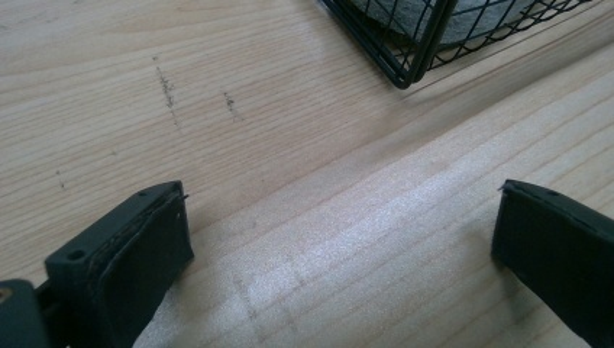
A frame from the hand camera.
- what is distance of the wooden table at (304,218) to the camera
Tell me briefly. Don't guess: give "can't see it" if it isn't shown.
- That's 0.103 m.
